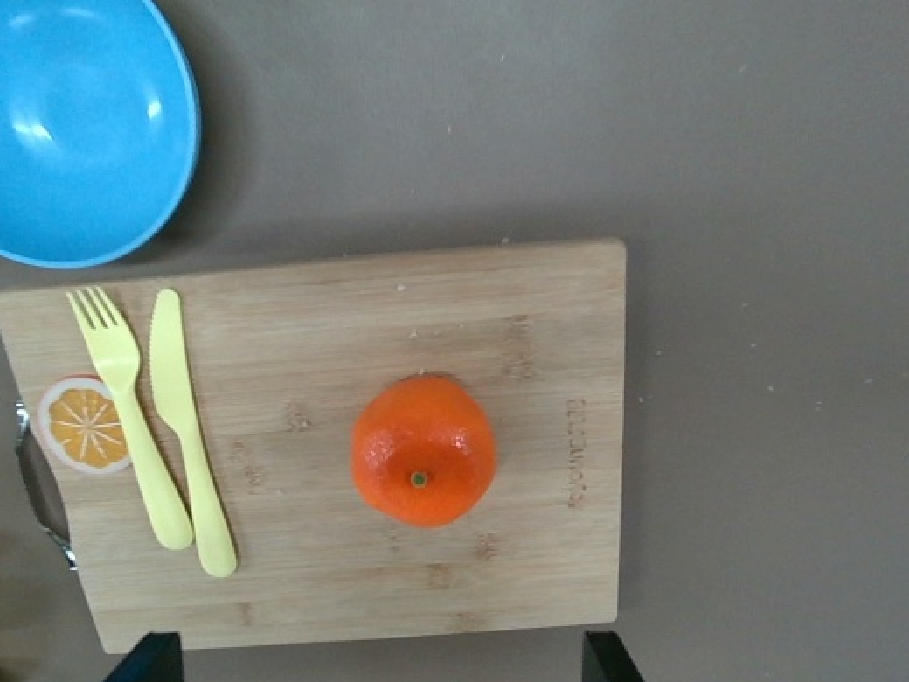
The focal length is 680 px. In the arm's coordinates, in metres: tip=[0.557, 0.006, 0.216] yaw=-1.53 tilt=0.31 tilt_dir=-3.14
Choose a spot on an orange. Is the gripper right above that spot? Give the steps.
Orange: pixel (423, 443)
Spot straight below the gripper: (410, 352)
Gap right in the image ≈ 0.007 m
Gap up in the image ≈ -0.026 m
Image right, in the arm's axes = (cos(yaw), sin(yaw)) = (cos(-1.53), sin(-1.53)) = (0.041, -0.999)
Image up, in the arm's axes = (-sin(yaw), cos(yaw)) = (0.999, 0.041)
Move = gap right × image right + gap up × image up = 0.007 × (0.041, -0.999) + (-0.026) × (0.999, 0.041) = (-0.026, -0.008) m
Target = tip + move = (0.557, 0.006) + (-0.026, -0.008) = (0.531, -0.002) m
Distance to move = √((-0.026)² + (-0.008)²) = 0.027 m
Lined up (within 0.02 m)? 0.027 ≥ 0.02, so no
